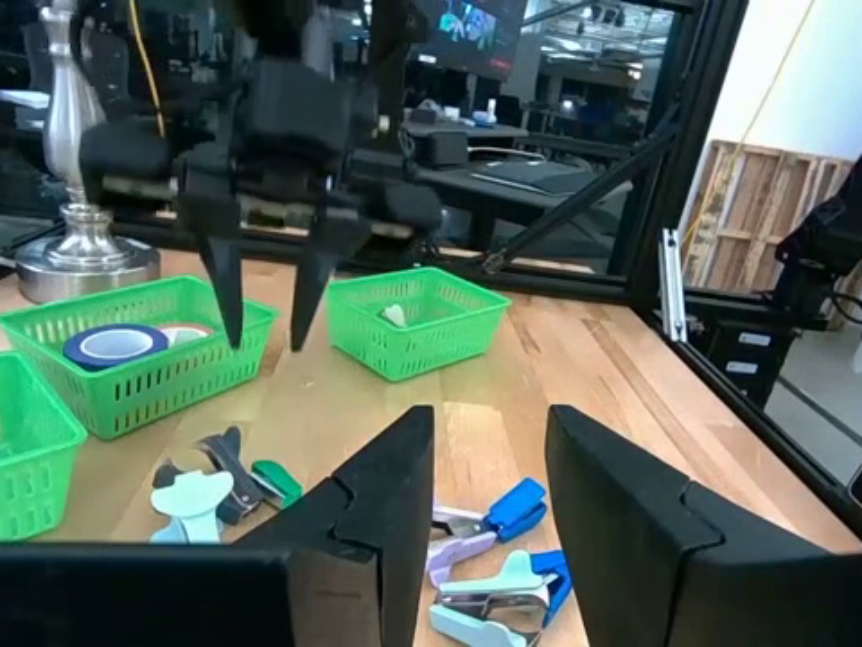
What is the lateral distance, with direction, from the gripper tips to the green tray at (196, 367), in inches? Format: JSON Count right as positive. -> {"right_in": -7.1}
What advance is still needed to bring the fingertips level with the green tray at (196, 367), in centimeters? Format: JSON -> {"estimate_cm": 28.4}
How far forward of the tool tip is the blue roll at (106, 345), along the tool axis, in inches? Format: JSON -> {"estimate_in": 10.7}
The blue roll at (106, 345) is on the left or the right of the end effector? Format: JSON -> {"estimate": "left"}
